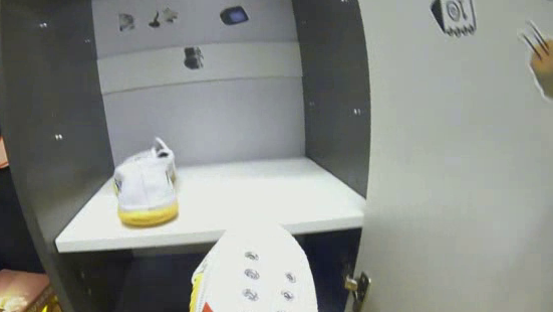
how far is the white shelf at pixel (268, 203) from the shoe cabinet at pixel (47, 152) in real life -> The shoe cabinet at pixel (47, 152) and the white shelf at pixel (268, 203) sit about 27.1 centimetres from each other.
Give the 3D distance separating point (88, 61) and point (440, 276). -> Measured point to point, point (88, 61) and point (440, 276) are 56.7 centimetres apart.
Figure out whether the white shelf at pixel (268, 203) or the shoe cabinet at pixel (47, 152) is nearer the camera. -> From the camera's viewpoint, the closer of the shoe cabinet at pixel (47, 152) and the white shelf at pixel (268, 203) is the shoe cabinet.
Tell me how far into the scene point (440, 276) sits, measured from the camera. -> Seen from the camera, point (440, 276) lies at a depth of 22.7 centimetres.
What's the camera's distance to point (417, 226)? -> From the viewpoint of this photo, point (417, 226) is 26.4 centimetres away.
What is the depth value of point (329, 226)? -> Looking through the camera, point (329, 226) is about 35.7 centimetres away.
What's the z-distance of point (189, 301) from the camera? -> From where the picture was taken, point (189, 301) is about 43.9 centimetres away.
